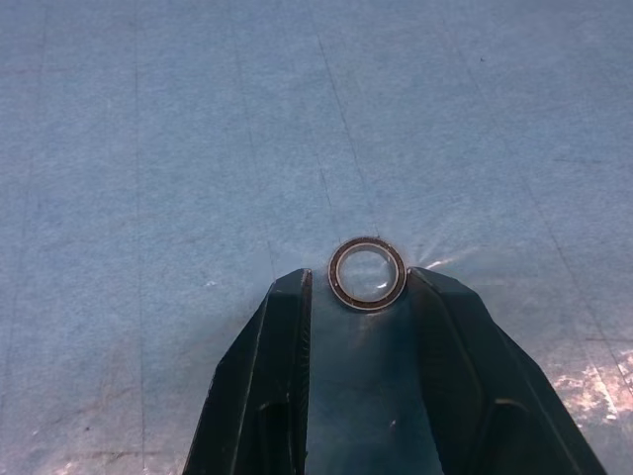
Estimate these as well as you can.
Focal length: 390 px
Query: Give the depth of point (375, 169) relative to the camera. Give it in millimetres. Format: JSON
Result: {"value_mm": 122}
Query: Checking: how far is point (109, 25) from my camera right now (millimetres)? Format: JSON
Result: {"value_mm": 156}
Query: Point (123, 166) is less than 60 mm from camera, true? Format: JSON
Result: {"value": false}
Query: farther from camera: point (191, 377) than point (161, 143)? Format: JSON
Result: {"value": false}
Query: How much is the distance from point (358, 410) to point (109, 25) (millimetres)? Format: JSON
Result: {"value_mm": 172}
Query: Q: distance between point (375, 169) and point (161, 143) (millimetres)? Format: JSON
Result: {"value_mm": 72}
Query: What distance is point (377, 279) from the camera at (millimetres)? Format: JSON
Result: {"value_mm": 107}
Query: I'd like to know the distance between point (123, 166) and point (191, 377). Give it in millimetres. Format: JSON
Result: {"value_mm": 73}
